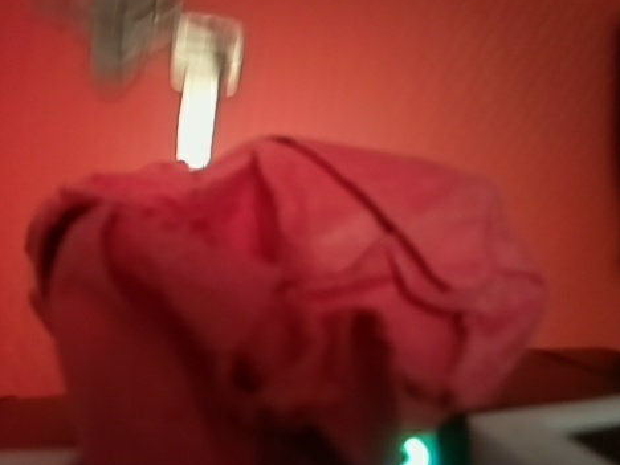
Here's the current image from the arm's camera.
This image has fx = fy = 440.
| additional distance pixel (547, 77) beyond pixel (125, 11) (millimetres) | 25 |
| pixel (612, 35) range from camera (millimetres) | 195 |
| 3D distance between pixel (125, 11) and pixel (444, 139) (millimetres) | 132 |
| pixel (519, 198) range from camera (millimetres) | 180 |
